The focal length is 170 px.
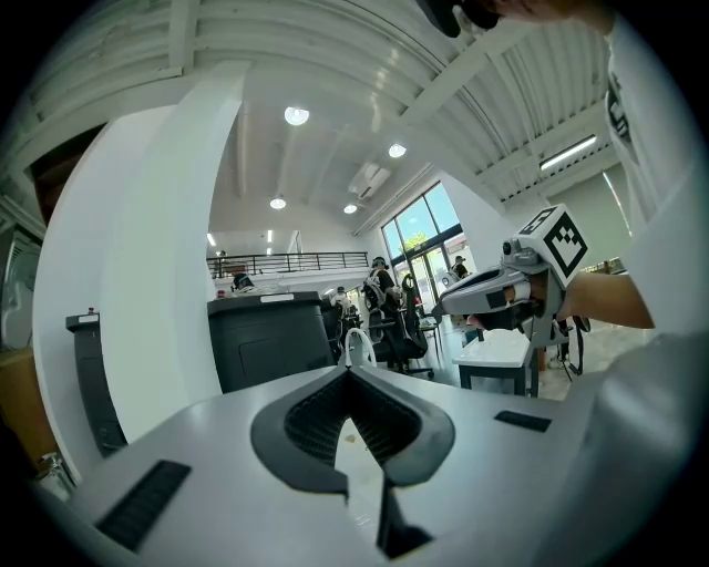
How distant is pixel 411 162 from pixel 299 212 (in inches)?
153.81

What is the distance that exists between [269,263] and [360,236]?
11.977 feet

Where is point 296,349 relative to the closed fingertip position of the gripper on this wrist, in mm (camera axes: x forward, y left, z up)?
(439, 199, -178)

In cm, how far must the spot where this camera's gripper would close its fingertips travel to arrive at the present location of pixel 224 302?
45.7

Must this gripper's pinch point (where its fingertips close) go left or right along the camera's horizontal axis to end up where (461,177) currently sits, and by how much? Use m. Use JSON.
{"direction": "right", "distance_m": 1.339}

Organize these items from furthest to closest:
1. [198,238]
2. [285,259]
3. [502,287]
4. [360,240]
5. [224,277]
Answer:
1. [360,240]
2. [285,259]
3. [224,277]
4. [198,238]
5. [502,287]

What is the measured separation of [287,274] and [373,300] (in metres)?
3.57

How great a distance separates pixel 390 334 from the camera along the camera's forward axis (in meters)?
1.41

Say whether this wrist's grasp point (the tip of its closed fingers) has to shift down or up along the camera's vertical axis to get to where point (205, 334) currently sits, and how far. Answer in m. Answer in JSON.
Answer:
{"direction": "down", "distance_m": 0.080}

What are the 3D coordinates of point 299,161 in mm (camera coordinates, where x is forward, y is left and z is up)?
(3754, 1353, 3267)

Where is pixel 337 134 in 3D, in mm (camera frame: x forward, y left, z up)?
(3203, 317, 3580)

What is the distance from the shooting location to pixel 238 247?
16.023ft

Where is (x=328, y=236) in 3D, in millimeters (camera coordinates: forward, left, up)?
(5849, 798, 1705)

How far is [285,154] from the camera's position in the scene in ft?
11.13

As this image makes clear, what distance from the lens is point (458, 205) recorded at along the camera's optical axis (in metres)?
3.46

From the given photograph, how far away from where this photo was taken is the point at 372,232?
20.707 feet

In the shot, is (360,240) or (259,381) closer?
(259,381)

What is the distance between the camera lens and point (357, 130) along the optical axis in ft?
10.16

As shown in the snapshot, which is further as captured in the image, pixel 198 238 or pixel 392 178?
pixel 392 178

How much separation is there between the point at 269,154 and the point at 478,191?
4.70 m

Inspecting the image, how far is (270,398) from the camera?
0.209 ft

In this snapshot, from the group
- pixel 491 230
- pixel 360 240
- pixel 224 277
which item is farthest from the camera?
pixel 360 240

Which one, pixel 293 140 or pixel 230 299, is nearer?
pixel 230 299

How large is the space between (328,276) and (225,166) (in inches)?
175.11

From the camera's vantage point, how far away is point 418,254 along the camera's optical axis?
493.2 centimetres

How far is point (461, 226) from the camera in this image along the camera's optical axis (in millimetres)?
3480

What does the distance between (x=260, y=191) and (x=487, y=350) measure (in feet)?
19.80
